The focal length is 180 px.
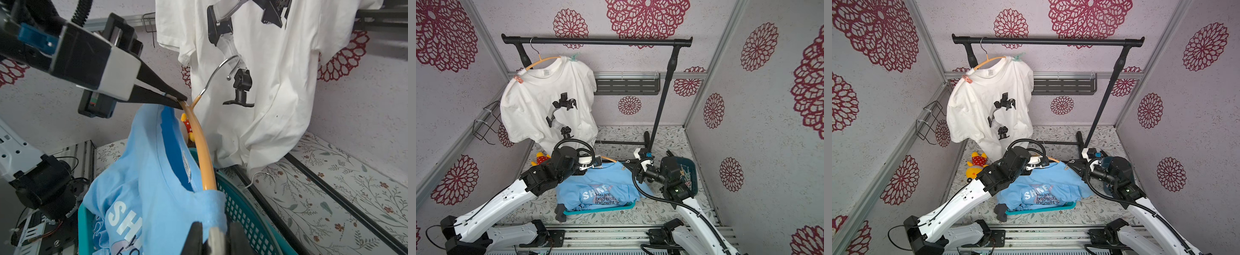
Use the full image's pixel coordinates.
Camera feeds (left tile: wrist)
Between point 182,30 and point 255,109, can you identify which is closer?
point 182,30

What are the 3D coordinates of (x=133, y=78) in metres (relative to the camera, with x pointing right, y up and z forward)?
(-0.054, 0.035, 0.146)

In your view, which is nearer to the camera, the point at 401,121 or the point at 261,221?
the point at 261,221

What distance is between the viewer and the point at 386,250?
0.314 m

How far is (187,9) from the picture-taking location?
41.8 centimetres

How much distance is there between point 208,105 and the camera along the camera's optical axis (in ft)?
1.529

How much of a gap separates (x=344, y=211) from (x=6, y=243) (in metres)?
0.770

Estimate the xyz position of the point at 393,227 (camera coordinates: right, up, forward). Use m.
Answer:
(0.401, -0.197, 0.346)

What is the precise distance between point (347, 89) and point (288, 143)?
276 millimetres

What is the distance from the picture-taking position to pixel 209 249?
2.88 inches

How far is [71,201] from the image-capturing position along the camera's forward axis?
0.448m

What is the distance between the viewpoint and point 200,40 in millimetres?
418

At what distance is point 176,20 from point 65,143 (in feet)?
1.971

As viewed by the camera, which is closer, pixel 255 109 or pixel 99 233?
pixel 99 233

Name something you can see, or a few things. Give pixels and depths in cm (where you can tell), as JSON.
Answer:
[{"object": "teal basket", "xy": [243, 215], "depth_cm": 32.2}, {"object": "whitish clothespin", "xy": [215, 244], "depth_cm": 7.5}, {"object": "orange hanger", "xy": [203, 154]}, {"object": "blue t-shirt", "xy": [151, 182]}]

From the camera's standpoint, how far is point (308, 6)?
1.048 ft

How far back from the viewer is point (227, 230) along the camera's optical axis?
0.087 m

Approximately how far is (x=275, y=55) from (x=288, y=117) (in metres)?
0.136
